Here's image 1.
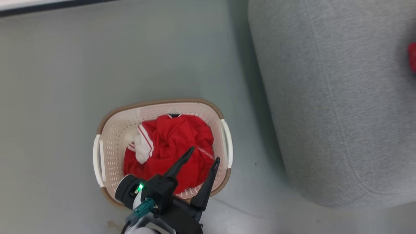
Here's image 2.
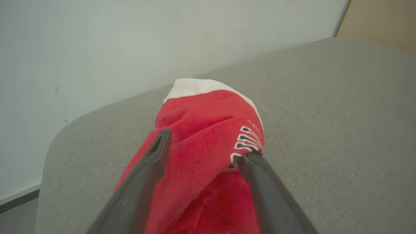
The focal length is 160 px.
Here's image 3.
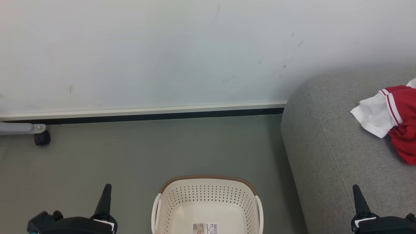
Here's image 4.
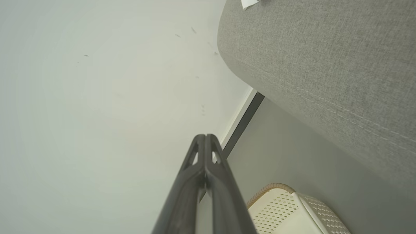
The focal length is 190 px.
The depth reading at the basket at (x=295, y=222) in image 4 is 484 millimeters.
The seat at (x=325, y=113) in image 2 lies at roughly 229 millimeters from the camera.
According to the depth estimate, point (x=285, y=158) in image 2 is 185 millimeters from the camera.
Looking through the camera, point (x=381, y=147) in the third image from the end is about 184 millimeters away.
